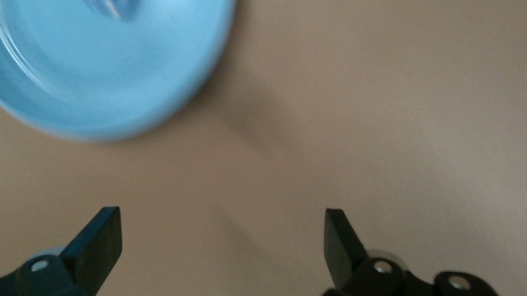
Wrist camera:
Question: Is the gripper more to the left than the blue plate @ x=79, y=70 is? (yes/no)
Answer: No.

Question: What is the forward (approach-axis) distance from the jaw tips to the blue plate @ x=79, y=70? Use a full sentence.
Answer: Counting only the direction the gripper points, the blue plate @ x=79, y=70 is ahead of the jaw tips by 0.078 m.

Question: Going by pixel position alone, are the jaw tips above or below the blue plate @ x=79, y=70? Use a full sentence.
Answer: In the image, the jaw tips are below the blue plate @ x=79, y=70.

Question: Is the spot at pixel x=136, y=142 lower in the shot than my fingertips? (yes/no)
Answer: No.

